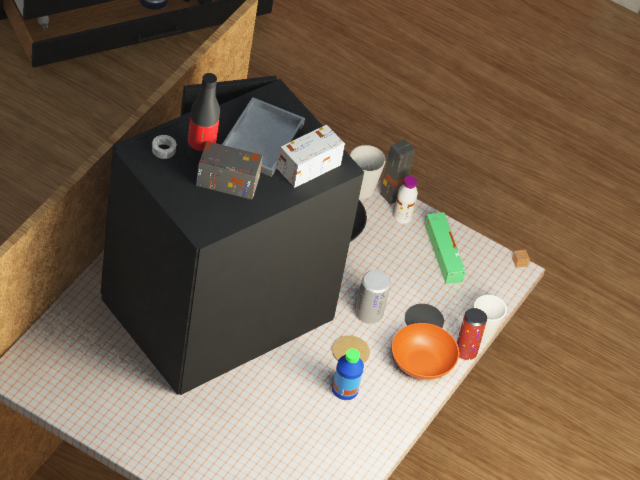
viewer distance to the can located at (471,333) - 5.4 meters
the box located at (445,248) or point (91,106) farther away - point (91,106)
the coaster located at (424,315) range from camera - 5.6 meters
the cup located at (493,313) distance from lens - 5.5 meters
camera depth of point (164,371) - 5.3 meters
